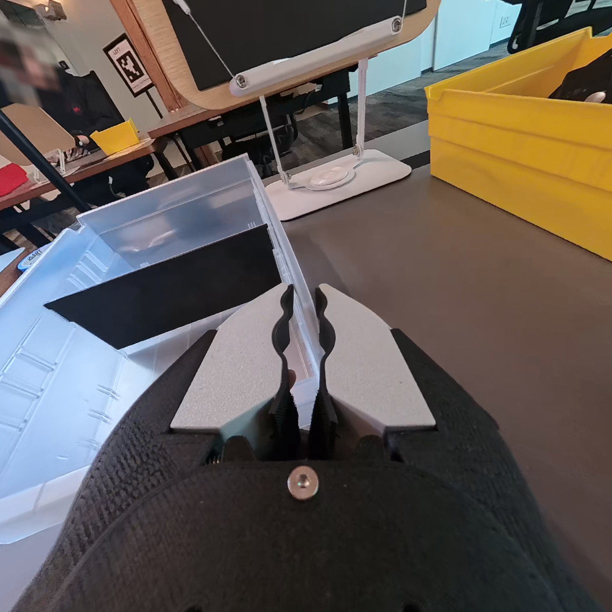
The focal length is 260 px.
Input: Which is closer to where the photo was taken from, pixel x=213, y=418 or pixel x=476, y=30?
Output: Looks like pixel x=213, y=418.
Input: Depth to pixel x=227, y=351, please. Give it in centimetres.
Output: Roughly 8.5 cm from the viewpoint.
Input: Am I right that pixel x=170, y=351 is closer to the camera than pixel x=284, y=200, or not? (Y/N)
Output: Y
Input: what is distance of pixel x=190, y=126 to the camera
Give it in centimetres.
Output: I'd estimate 132.9 cm.
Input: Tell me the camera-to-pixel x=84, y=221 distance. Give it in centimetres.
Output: Roughly 29.1 cm from the viewpoint.
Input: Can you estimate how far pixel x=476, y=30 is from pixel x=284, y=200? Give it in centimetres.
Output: About 558.5 cm.
